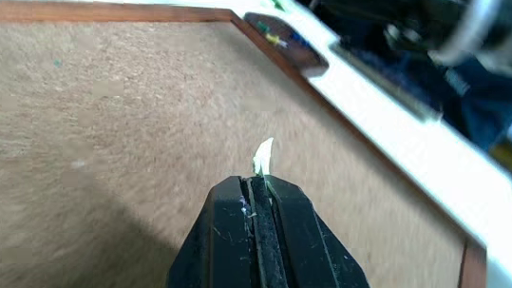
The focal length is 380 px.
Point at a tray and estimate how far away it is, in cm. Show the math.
Pixel: (289, 33)
Opposite edges: (258, 13), (321, 75)
Apparent span = sqrt((321 - 258)^2 + (75 - 13)^2) = 88 px
True span ≈ 9.7 cm
Distance = focal length * true span / apparent span = 380 * 9.7 / 88 = 41.9 cm
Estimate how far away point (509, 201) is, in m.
0.452
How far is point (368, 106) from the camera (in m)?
0.427
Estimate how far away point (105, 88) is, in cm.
19.3
